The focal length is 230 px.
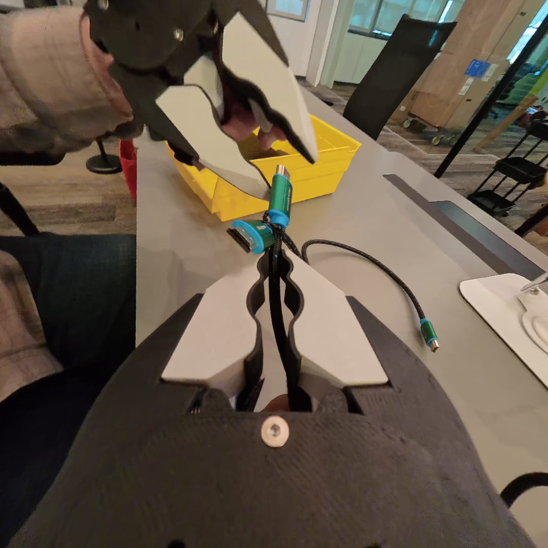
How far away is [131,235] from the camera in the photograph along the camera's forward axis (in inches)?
14.67

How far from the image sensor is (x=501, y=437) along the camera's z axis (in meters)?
0.23

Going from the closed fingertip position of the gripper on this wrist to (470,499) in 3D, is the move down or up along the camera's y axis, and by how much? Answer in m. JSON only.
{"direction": "down", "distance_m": 0.057}

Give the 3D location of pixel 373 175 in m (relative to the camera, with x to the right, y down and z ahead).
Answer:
(0.258, -0.254, 0.596)

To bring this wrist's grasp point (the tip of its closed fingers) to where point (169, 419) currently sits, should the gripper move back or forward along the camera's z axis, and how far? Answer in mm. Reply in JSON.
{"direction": "back", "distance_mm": 98}

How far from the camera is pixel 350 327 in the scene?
3.18 inches

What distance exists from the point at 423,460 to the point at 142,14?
0.747 ft

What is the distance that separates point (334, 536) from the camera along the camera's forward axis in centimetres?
3.7

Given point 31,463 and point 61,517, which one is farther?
point 31,463

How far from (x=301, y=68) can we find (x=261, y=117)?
5.65 metres

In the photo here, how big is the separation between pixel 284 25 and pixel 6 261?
17.984 ft

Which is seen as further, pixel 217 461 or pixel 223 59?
pixel 223 59

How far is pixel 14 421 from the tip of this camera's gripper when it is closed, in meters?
0.27

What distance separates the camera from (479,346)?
0.30 m

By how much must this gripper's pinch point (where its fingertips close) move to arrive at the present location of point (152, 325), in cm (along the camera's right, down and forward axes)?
(-13.3, 7.1, 9.9)

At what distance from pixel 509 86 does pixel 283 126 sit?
20.704 feet

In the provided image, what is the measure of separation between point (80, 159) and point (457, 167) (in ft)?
12.34

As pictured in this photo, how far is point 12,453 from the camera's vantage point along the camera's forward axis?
0.19 m

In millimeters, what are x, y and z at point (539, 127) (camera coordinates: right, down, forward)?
(1820, -1004, 1579)

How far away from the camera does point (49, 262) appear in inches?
11.05

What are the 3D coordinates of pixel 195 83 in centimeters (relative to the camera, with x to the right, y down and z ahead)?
(-5.3, -12.9, 15.6)

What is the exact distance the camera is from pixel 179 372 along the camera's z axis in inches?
2.58

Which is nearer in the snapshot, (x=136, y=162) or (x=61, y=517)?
(x=61, y=517)

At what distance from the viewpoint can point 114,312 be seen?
297 millimetres

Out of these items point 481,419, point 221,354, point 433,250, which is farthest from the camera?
point 433,250

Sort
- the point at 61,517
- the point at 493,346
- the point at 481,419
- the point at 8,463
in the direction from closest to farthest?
the point at 61,517 → the point at 8,463 → the point at 481,419 → the point at 493,346

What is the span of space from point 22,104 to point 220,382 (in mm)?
310
